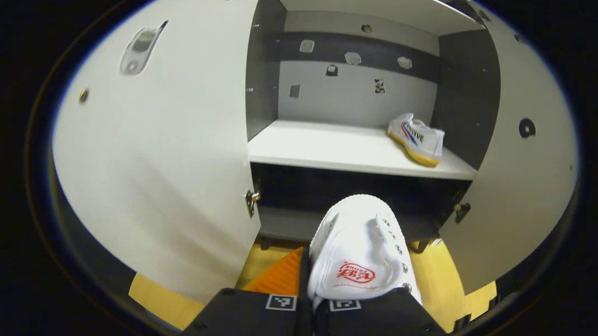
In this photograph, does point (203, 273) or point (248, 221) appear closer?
point (203, 273)

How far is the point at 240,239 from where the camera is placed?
28.1cm

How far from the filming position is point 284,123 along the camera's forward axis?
0.48 m

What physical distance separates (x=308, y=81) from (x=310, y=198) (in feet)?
1.24

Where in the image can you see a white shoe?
(358, 245)

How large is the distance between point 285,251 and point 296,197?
7.11 inches

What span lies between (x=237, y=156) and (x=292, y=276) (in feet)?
0.69

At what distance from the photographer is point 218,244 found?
21.3cm

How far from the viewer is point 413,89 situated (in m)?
0.40

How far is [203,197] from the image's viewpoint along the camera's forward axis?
0.18 m

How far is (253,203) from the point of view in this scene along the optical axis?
33.0 cm

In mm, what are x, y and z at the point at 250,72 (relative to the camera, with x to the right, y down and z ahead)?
(-88, -190, 259)

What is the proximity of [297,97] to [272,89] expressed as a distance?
9.5cm

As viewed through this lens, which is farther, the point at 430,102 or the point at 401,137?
the point at 430,102

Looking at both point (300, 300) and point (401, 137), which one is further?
point (401, 137)

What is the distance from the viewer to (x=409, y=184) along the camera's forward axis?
0.52 meters

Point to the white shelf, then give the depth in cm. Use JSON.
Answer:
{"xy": [340, 151], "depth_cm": 31.8}

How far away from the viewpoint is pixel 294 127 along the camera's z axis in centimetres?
44.7

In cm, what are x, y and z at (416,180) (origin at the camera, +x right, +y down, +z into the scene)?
(40.0, 5.0, 50.6)
